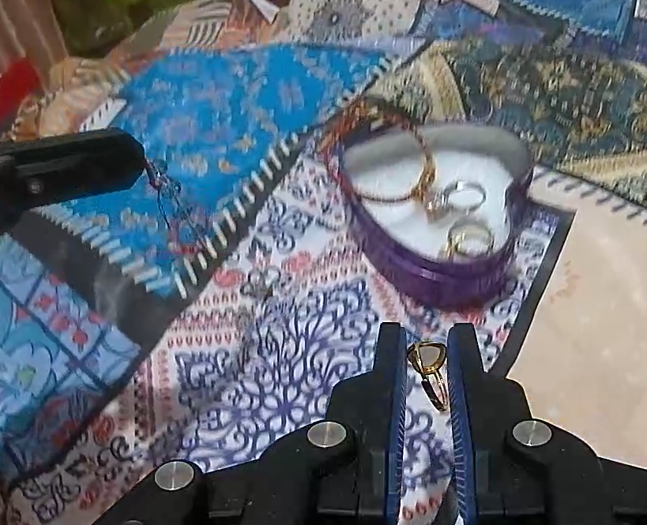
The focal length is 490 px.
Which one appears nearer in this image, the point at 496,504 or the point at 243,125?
the point at 496,504

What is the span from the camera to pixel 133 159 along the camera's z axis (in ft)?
0.479

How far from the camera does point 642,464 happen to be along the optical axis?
0.504 feet

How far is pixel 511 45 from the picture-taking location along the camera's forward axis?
1.035 feet

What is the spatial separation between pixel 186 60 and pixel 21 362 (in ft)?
1.026

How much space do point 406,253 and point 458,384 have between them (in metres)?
0.119

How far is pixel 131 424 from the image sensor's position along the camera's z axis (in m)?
0.214

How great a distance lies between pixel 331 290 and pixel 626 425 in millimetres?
148

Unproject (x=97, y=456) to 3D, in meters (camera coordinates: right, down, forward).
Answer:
(-0.110, 0.091, 0.201)

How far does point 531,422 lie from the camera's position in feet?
0.254

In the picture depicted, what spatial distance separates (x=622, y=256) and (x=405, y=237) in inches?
4.65

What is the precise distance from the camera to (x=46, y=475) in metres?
0.192

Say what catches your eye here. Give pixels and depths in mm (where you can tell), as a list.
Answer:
- tin [434, 211]: 228 mm
- bracelet [172, 211]
- bangle [391, 164]
- gold ring [428, 368]

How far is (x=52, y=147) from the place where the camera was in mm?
127

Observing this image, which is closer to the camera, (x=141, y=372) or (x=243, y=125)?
(x=141, y=372)

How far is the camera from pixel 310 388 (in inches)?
7.82

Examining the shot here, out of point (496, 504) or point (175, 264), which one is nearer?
point (496, 504)

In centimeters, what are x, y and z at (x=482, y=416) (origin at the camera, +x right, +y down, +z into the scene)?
(2.8, 2.8, 8.2)
